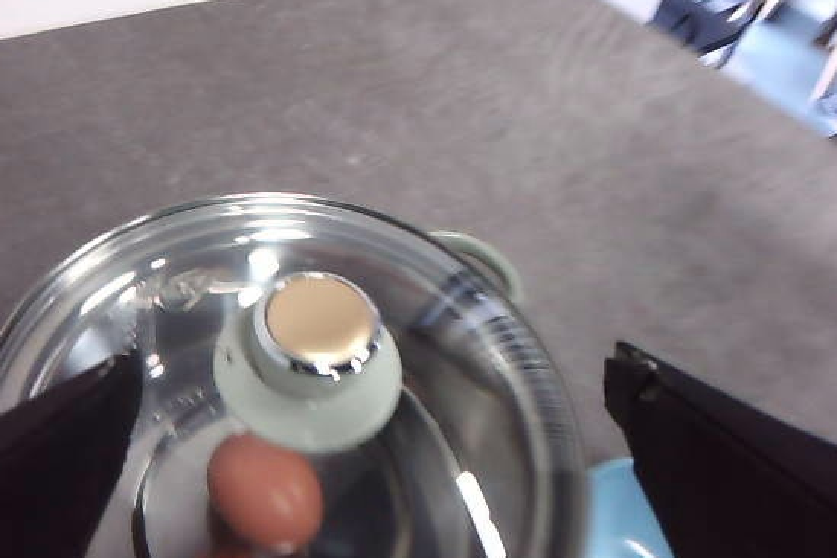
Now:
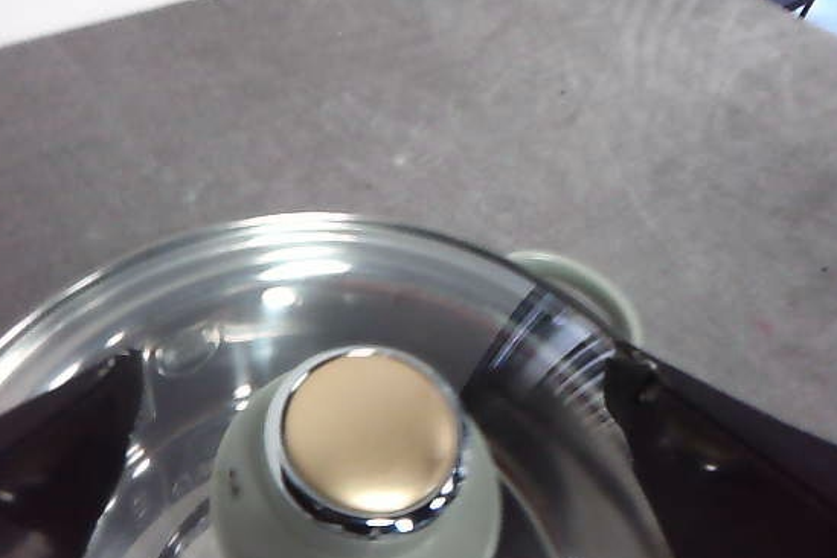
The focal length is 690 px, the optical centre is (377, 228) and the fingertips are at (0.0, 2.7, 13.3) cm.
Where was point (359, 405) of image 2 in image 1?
[313, 304]
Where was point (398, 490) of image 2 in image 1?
[335, 351]
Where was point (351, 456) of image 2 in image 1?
[307, 332]
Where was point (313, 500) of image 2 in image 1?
[283, 353]
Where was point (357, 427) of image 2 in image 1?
[311, 316]
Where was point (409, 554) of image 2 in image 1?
[336, 398]
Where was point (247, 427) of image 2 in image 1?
[239, 319]
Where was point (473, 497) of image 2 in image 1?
[382, 370]
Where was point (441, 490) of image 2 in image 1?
[361, 354]
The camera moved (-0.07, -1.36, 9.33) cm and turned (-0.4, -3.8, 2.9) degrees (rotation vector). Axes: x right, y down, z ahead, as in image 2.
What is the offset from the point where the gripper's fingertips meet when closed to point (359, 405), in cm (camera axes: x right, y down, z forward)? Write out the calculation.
In image 1: (313, 304)
Lens distortion: small
Corrected for the turn = (313, 304) rotated by (0.4, 3.8, -2.9) degrees = (363, 301)
Disparity in y = 301 - 405 = -104 px
Pixels from centre = 301 - 228 = 73 px
Depth = (focal length × move down - pixels from centre × move ahead) / disparity = (690 × (-1.36) - 73 × 9.33) / (-104) = (-938.4 - 681.09) / (-104) = -1619.49 / (-104) = 15.6 cm
Right of the camera = (x - centre x) × depth / focal length = (359 - 377) × 15.6 / 690 = -0.4 cm
Down from the camera = (y - centre y) × depth / focal length = (405 - 228) × 15.6 / 690 = 4.0 cm
Offset = (right, down, depth) - fingertips = (-0.4, 4.0, 15.6) - (0.0, 2.7, 13.3) = (-0.4, 1.3, 2.3) cm
Between the fingers? no
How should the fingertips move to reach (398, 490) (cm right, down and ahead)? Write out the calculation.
In image 1: (335, 351)
Lens distortion: small
Corrected for the turn = (335, 351) rotated by (0.4, 3.8, -2.9) degrees = (387, 347)
Disparity in y = 347 - 490 = -143 px
Pixels from centre = 347 - 228 = 119 px
Depth = (focal length × move down - pixels from centre × move ahead) / disparity = (690 × (-1.36) - 119 × 9.33) / (-143) = (-938.4 - 1110.27) / (-143) = -2048.67 / (-143) = 14.3 cm
Right of the camera = (x - centre x) × depth / focal length = (398 - 377) × 14.3 / 690 = 0.4 cm
Down from the camera = (y - centre y) × depth / focal length = (490 - 228) × 14.3 / 690 = 5.4 cm
Offset = (right, down, depth) - fingertips = (0.4, 5.4, 14.3) - (0.0, 2.7, 13.3) = (0.4, 2.7, 1.0) cm
Between the fingers? no
